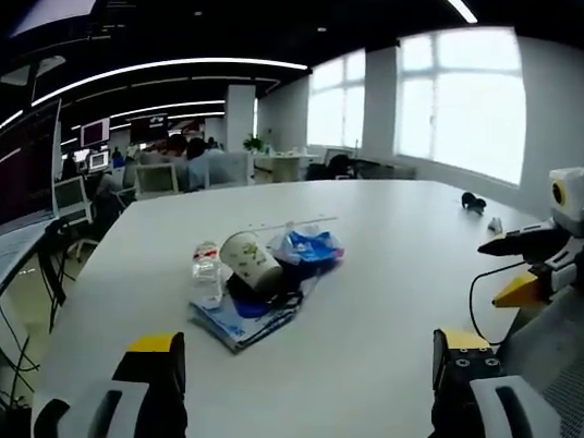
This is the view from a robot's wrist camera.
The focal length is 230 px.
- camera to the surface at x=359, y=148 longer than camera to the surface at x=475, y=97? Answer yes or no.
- yes
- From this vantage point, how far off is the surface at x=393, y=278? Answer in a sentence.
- The distance from the camera to the surface at x=393, y=278 is 0.39 m.
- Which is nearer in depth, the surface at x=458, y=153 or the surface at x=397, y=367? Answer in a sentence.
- Of the two, the surface at x=458, y=153 and the surface at x=397, y=367, the one nearest the camera is the surface at x=397, y=367.
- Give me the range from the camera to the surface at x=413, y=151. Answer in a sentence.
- In this image, the depth of the surface at x=413, y=151 is roughly 2.59 m.
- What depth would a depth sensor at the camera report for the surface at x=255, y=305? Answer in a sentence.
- Along the camera's viewing axis, the surface at x=255, y=305 is 0.31 m out.
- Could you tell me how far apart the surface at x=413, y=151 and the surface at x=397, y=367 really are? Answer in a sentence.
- The real-world distance between the surface at x=413, y=151 and the surface at x=397, y=367 is approximately 2.96 m.
